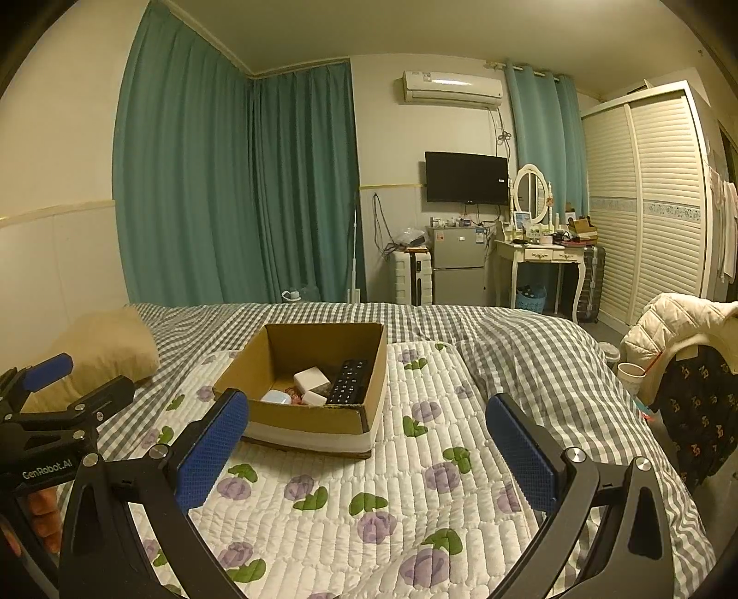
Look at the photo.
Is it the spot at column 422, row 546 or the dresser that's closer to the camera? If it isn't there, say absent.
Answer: The spot at column 422, row 546
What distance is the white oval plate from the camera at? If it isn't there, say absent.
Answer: absent
